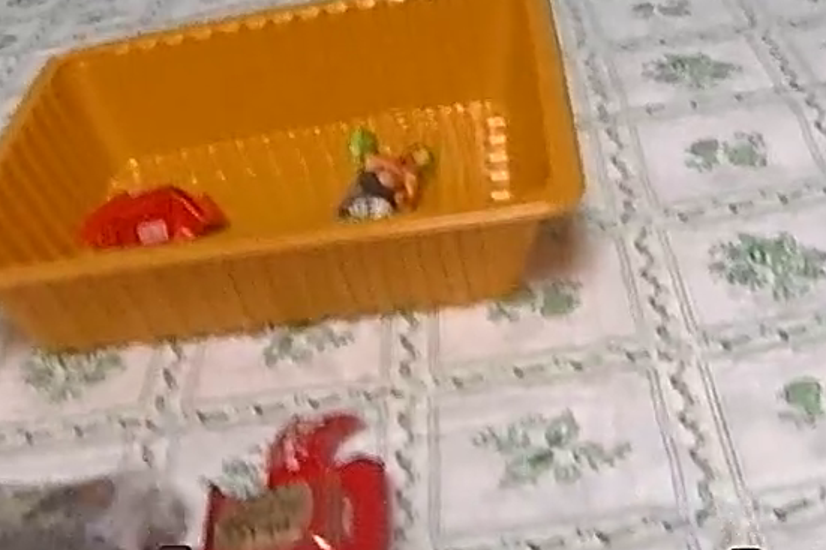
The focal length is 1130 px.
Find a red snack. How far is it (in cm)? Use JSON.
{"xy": [315, 523], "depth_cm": 33.9}
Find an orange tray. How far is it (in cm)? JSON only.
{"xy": [240, 111], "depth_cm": 58.9}
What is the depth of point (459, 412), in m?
0.411
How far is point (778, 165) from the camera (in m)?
0.503
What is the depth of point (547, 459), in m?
0.384
